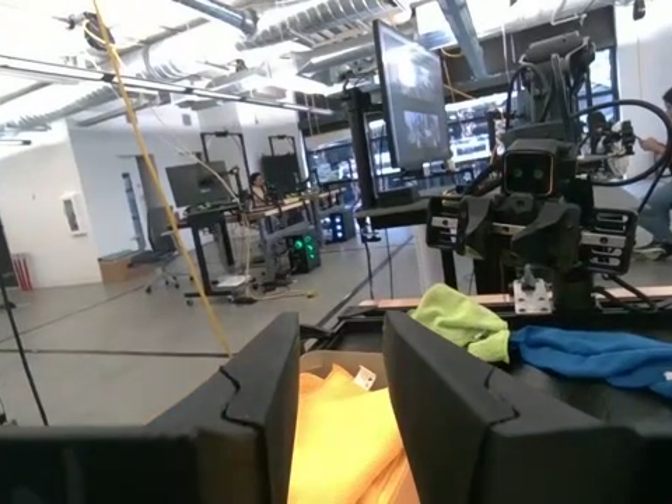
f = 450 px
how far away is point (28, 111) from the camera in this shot Approximately 536.2 cm.
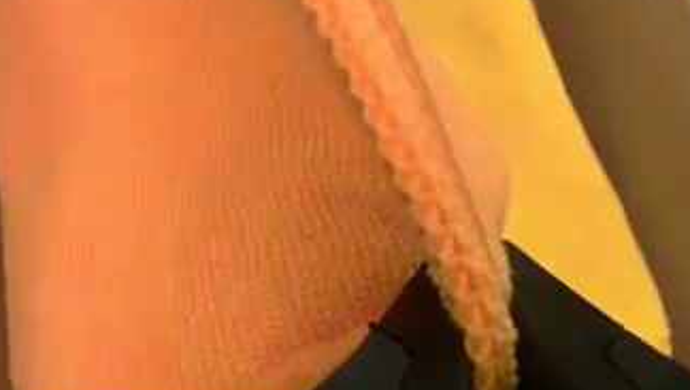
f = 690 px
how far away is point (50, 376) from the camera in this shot Approximately 15.4 cm.
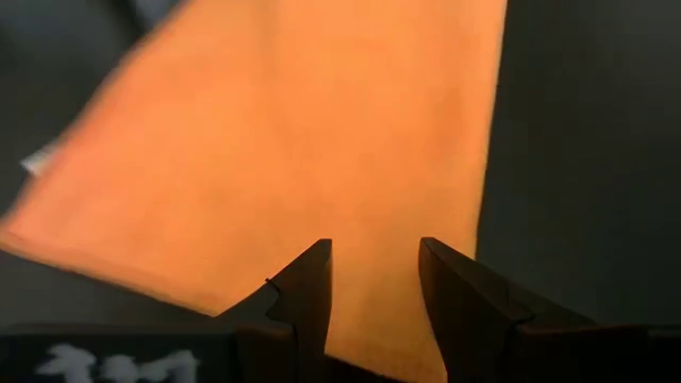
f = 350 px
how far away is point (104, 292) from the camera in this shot Approximately 13.9 cm.
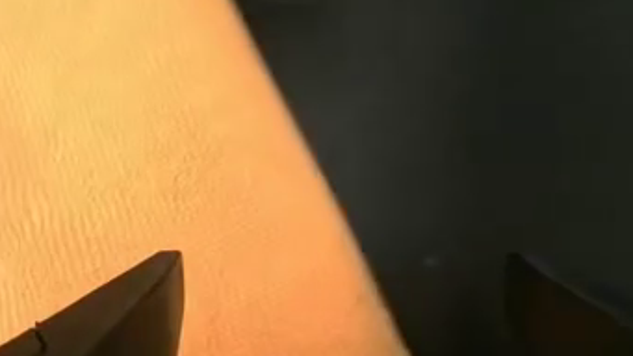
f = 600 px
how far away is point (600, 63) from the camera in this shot Approximately 15.5 cm.
